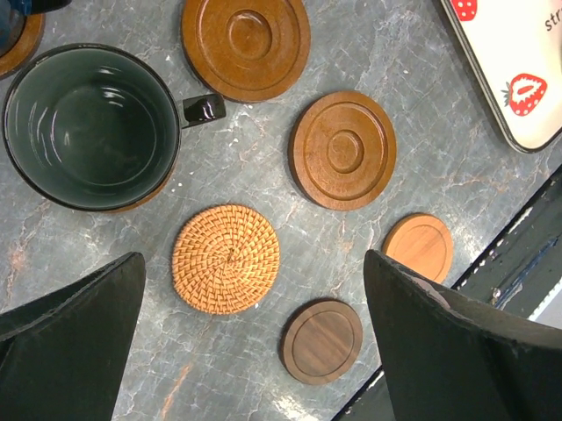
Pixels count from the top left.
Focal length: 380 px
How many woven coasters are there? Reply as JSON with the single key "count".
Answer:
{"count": 1}
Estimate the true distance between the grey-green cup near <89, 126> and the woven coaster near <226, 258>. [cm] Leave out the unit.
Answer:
15.1
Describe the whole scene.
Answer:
Several round wooden coasters and a woven one are laid out on a grey, stone-patterned surface, seen from above. A dark green mug sits at the left, and part of a pale tray decorated with strawberries shows at the top right. The dark fingers of a gripper reach in from the bottom of the view.
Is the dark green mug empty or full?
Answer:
Empty
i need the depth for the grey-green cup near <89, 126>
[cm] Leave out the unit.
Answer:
27.0
